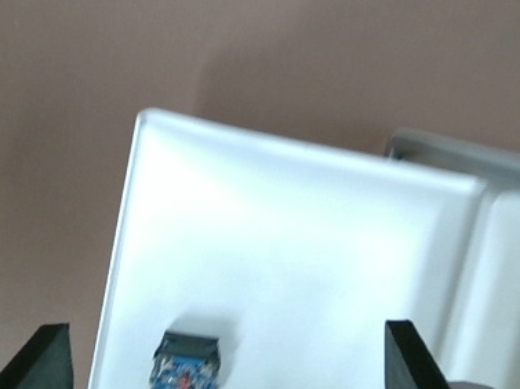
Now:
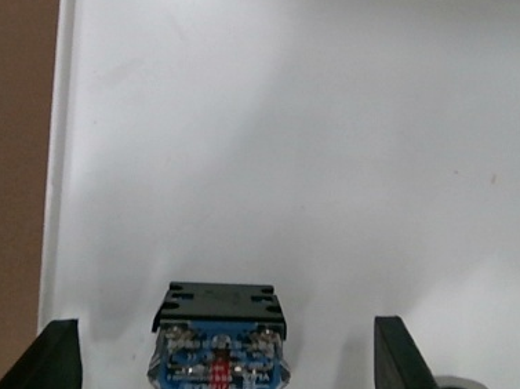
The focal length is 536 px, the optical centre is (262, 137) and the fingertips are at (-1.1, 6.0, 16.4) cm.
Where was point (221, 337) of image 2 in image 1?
[187, 364]
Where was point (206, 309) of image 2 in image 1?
[181, 349]
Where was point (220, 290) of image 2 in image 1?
[190, 338]
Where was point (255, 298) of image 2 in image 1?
[207, 345]
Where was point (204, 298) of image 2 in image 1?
[181, 343]
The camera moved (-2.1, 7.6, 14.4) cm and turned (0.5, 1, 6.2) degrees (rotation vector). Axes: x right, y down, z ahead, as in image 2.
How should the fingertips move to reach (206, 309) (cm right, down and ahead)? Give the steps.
Match in image 1: (181, 349)
Lens distortion: small
With the camera's turn undone = (181, 349) rotated by (-0.5, -1, -6.2) degrees = (195, 363)
Shift in y = 363 - 309 = 54 px
Pixels from centre = 363 - 137 = 226 px
Depth = (focal length * move down - pixels from centre * move ahead) / shift = (536 * 7.6 - 226 * 14.4) / 54 = (4073.6 - 3254.4) / 54 = 819.2 / 54 = 15.2 cm
Right of the camera = (x - centre x) * depth / focal length = (206 - 262) * 15.2 / 536 = -1.6 cm
Down from the camera = (y - centre y) * depth / focal length = (309 - 137) * 15.2 / 536 = 4.9 cm
From the fingertips = (right, down, depth) - fingertips = (-1.6, 4.9, 15.2) - (-1.1, 6.0, 16.4) = (-0.5, -1.1, -1.2) cm
If I closed now, would that point be between the fingertips? maybe
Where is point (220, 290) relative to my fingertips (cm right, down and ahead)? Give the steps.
Match in image 1: (190, 338)
Lens distortion: small
With the camera's turn undone = (190, 338) rotated by (-0.5, -1, -6.2) degrees = (203, 351)
Shift in y = 351 - 290 = 61 px
Pixels from centre = 351 - 137 = 214 px
Depth = (focal length * move down - pixels from centre * move ahead) / shift = (536 * 7.6 - 214 * 14.4) / 61 = (4073.6 - 3081.6) / 61 = 992 / 61 = 16.3 cm
Right of the camera = (x - centre x) * depth / focal length = (220 - 262) * 16.3 / 536 = -1.3 cm
Down from the camera = (y - centre y) * depth / focal length = (290 - 137) * 16.3 / 536 = 4.7 cm
From the fingertips = (right, down, depth) - fingertips = (-1.3, 4.7, 16.3) - (-1.1, 6.0, 16.4) = (-0.2, -1.3, -0.1) cm
If I closed now, would that point be between the fingertips? maybe
